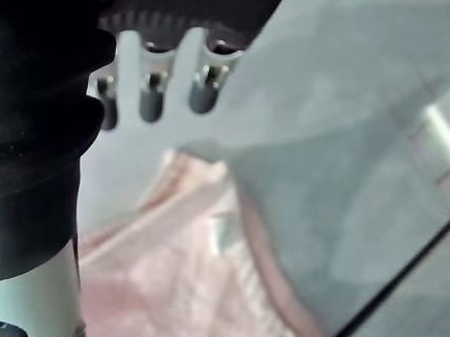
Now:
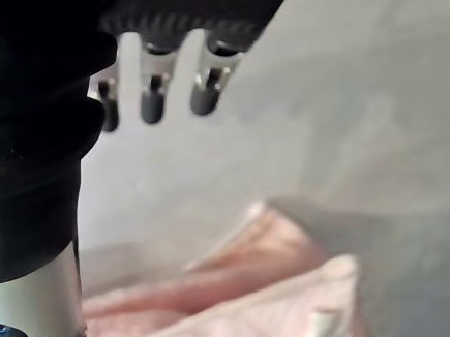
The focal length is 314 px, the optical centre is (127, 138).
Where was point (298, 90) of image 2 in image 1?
hidden
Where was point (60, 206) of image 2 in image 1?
on the gripper
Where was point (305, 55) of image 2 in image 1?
hidden
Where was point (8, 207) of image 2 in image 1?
on the gripper
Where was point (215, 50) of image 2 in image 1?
on the gripper
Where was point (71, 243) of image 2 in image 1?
on the gripper
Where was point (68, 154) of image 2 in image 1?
on the gripper
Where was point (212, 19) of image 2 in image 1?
on the gripper
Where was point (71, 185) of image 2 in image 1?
on the gripper
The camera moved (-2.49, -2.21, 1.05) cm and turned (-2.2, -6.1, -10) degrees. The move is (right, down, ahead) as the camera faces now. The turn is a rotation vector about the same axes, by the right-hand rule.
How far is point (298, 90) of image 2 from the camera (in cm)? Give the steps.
Match in image 1: hidden, so can't triangulate
Estimated depth ≈ 30.1 cm
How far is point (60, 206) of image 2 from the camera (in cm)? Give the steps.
Match in image 1: it moves with the camera, so can't triangulate
Estimated depth ≈ 7.5 cm
